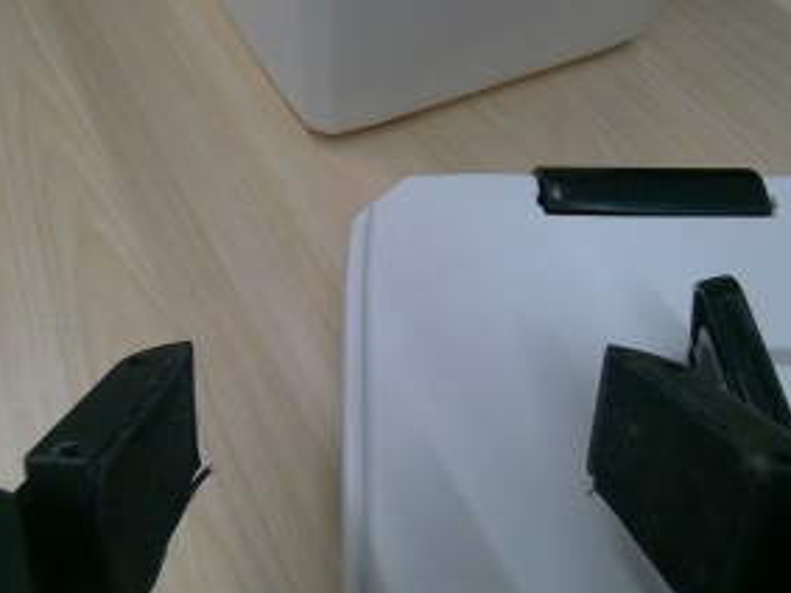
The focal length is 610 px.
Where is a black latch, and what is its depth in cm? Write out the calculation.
Location: (649, 191)
Edges: (540, 190), (766, 193)
Size in pixels = √((766 - 540)² + (193 - 190)²) = 226 px
Real size ≈ 6.8 cm
Depth = focal length × real size / size in pixels = 610 × 6.8 / 226 = 18.4 cm
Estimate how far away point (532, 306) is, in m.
0.162
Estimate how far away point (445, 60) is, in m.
0.213
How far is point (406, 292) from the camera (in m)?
0.165
